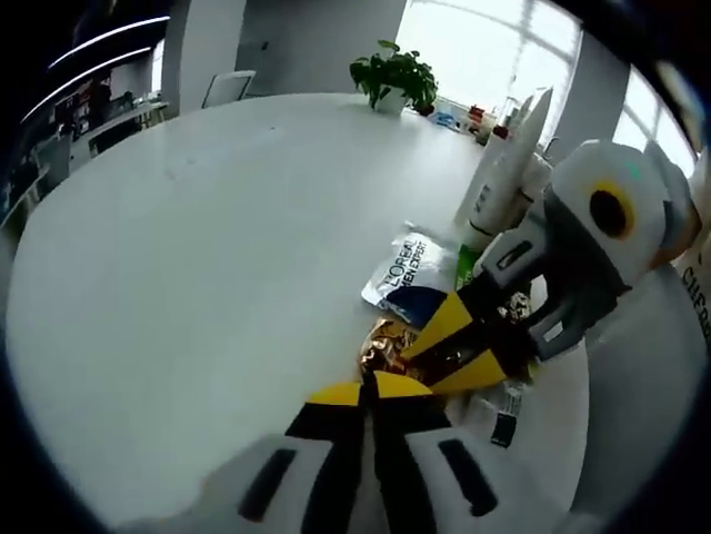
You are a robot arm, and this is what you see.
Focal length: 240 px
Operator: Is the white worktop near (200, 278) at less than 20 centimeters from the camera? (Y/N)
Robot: Y
